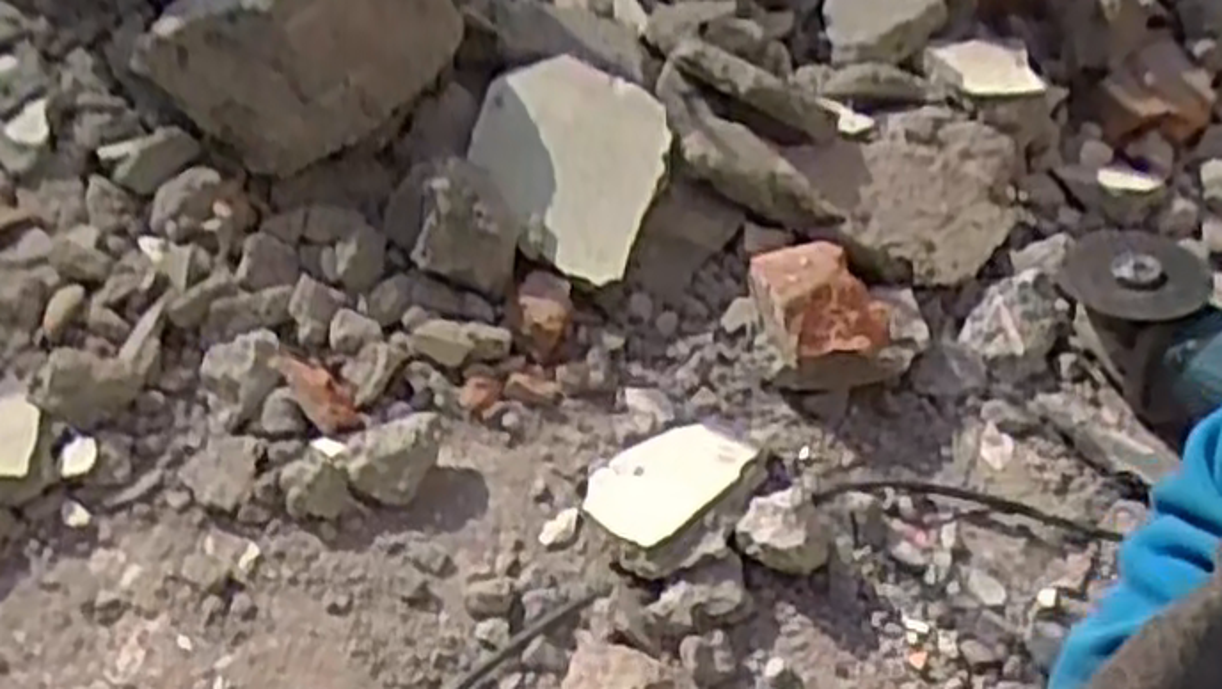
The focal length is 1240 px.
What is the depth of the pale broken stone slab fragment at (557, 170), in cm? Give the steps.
Endpoints: (606, 72), (527, 255)
True size: about 13.2 cm
Size in the image = sqrt((606 - 527)^2 + (255 - 72)^2) = 199 px
Distance from the camera = focal length * true size / size in the image = 1240 * 13.2 / 199 = 82.3 cm
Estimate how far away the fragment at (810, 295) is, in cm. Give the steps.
Endpoints: (755, 305), (885, 306)
True size: about 8.1 cm
Size in the image = sqrt((885 - 755)^2 + (306 - 305)^2) = 130 px
Distance from the camera = focal length * true size / size in the image = 1240 * 8.1 / 130 = 77.3 cm
